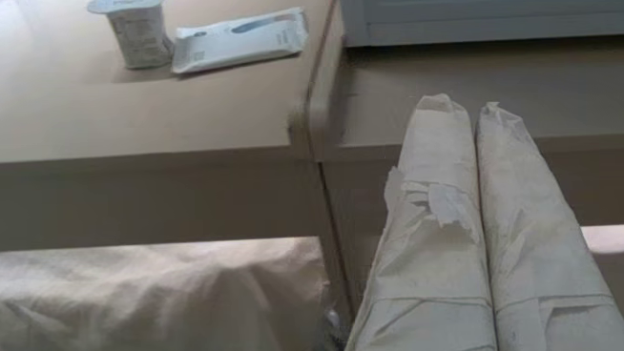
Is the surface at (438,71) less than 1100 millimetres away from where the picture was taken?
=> yes
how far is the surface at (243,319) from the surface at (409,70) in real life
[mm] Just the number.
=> 395
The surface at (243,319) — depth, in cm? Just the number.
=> 76.8
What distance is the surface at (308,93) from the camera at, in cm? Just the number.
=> 46.8
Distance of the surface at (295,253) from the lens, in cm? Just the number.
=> 76.8
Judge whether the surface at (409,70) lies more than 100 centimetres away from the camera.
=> no
